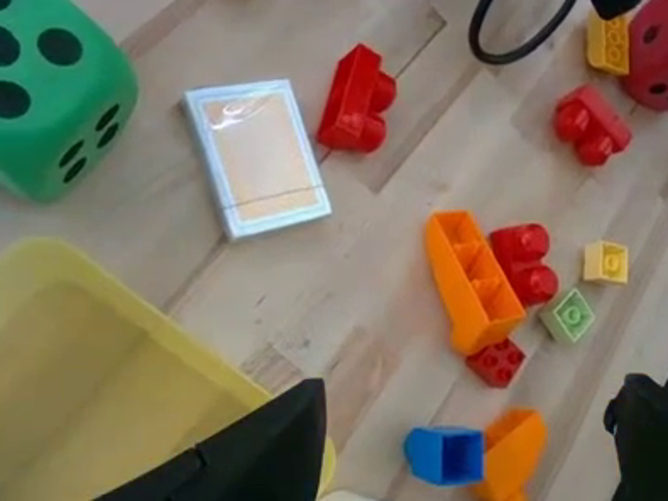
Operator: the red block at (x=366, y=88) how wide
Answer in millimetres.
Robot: 41 mm
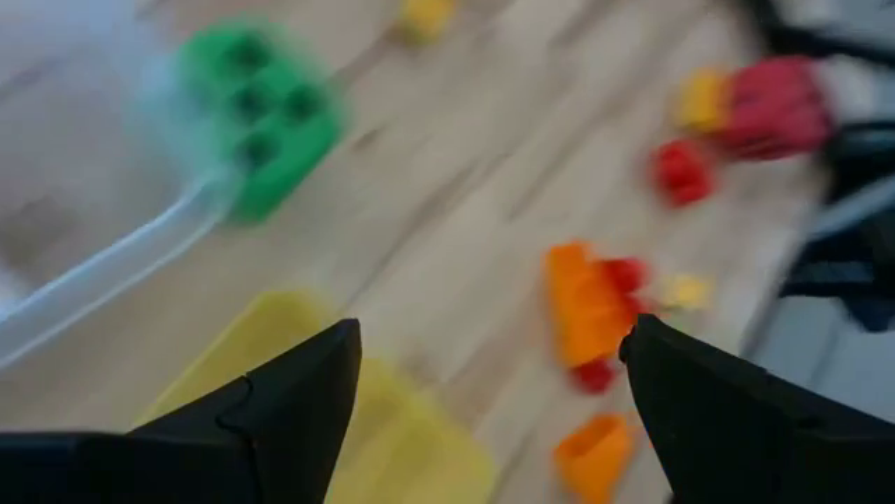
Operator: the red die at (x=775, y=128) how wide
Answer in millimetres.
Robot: 91 mm
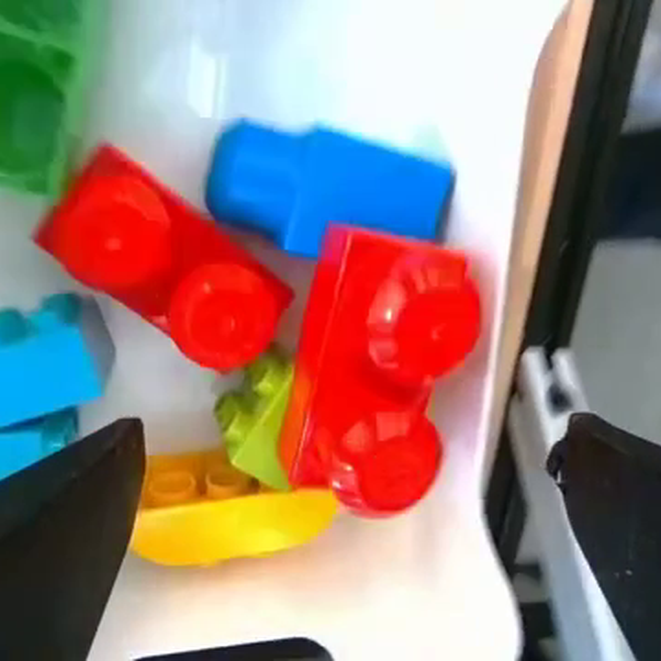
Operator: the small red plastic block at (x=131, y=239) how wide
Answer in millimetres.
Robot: 28 mm
